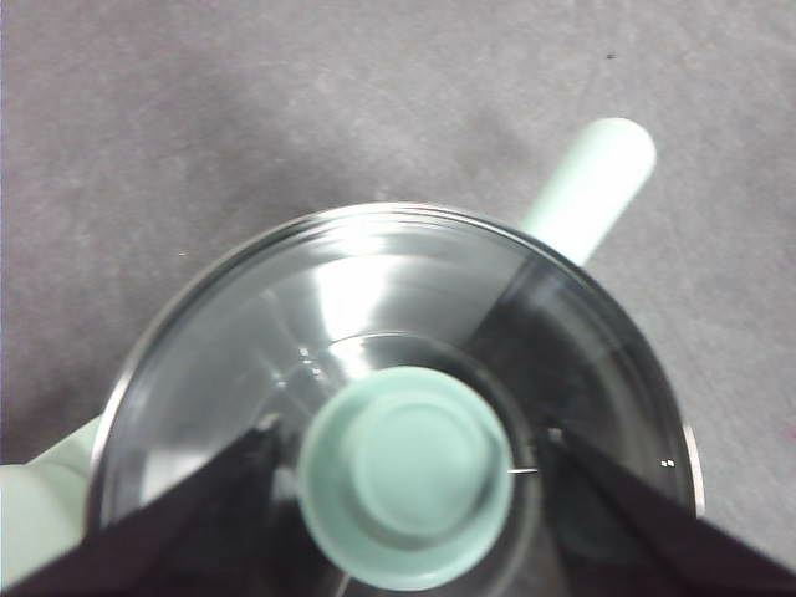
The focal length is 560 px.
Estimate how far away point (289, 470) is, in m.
0.14
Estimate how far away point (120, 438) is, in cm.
15.0
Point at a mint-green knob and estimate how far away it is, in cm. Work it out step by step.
Position in the image: (404, 494)
Edges: (322, 551), (491, 408)
Apparent size = √((491 − 322)² + (551 − 408)²) = 221 px
Actual size ≈ 4.7 cm
Depth = focal length × actual size ÷ apparent size = 560 × 4.7 ÷ 221 = 11.9 cm
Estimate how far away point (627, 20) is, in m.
0.40
